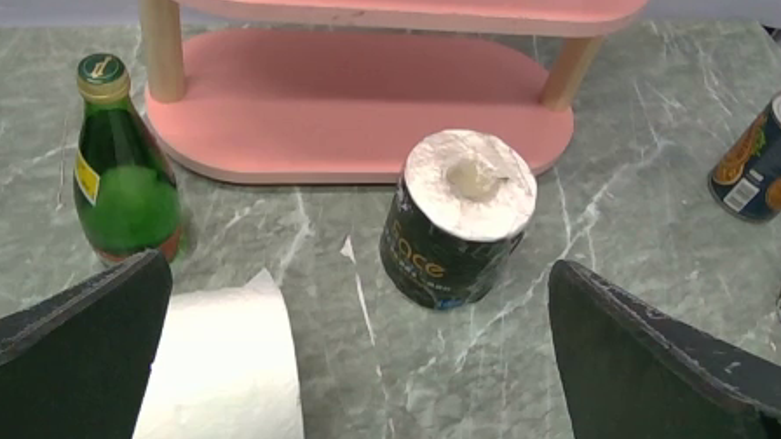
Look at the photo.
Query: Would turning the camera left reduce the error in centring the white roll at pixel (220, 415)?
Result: yes
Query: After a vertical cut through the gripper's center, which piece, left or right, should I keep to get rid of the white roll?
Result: right
